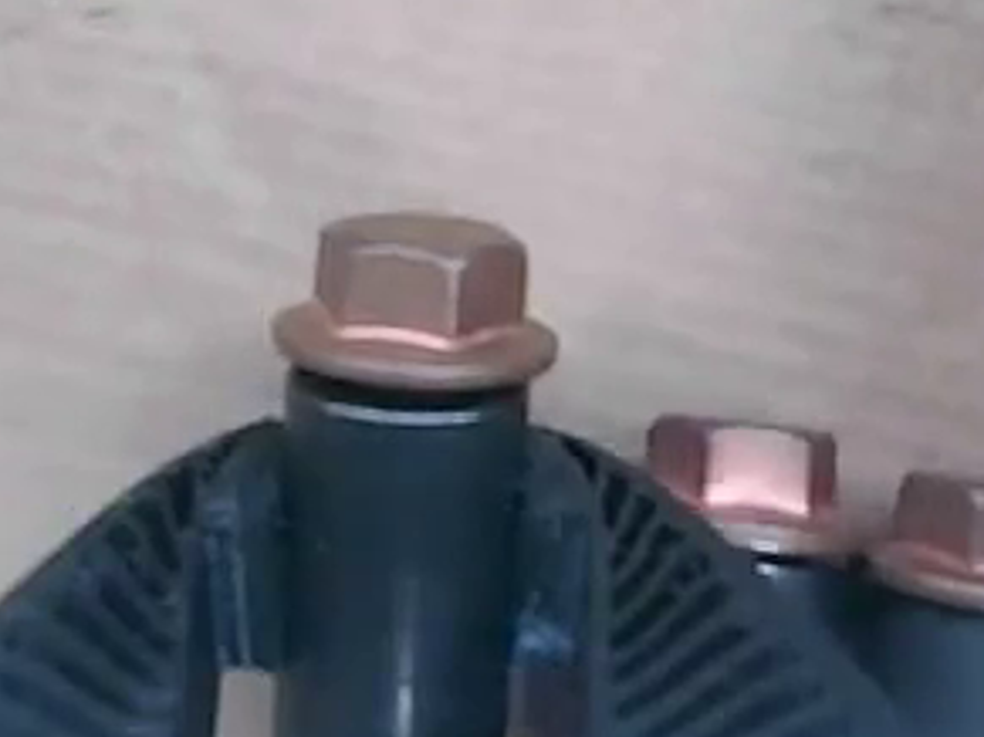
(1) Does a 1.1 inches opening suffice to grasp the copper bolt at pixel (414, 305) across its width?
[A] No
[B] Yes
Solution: B
